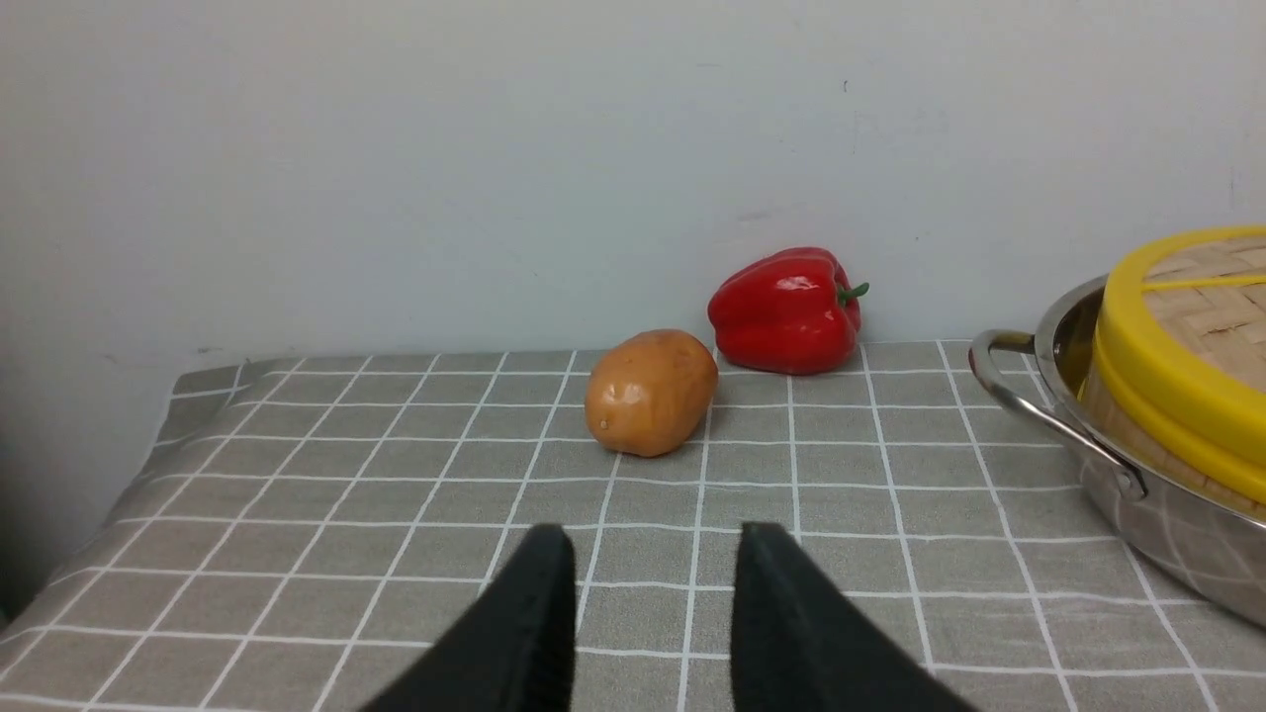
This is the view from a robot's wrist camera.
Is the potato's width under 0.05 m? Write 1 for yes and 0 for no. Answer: 0
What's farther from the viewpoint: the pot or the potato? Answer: potato
